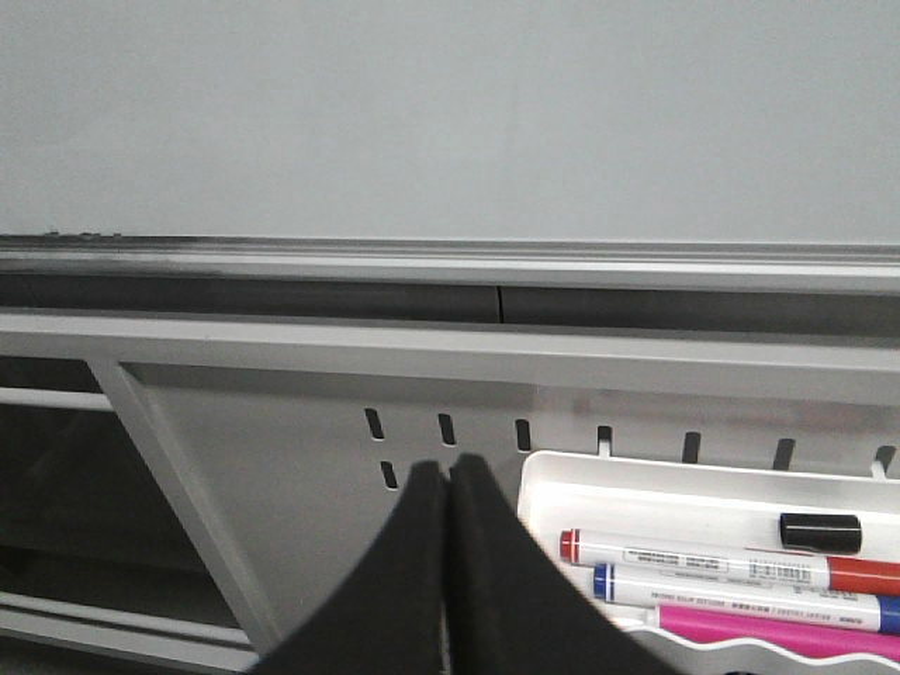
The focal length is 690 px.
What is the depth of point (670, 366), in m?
0.29
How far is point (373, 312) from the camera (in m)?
0.32
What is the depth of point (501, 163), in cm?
25.2
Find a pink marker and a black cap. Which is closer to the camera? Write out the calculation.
Pink marker: pixel (788, 634), depth ≈ 27.7 cm
Black cap: pixel (819, 532), depth ≈ 30.8 cm
Depths: 27.7 < 30.8
Closer: pink marker
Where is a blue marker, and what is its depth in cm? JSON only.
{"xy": [746, 595], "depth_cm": 29.1}
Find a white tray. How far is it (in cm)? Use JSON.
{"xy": [661, 485], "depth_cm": 33.3}
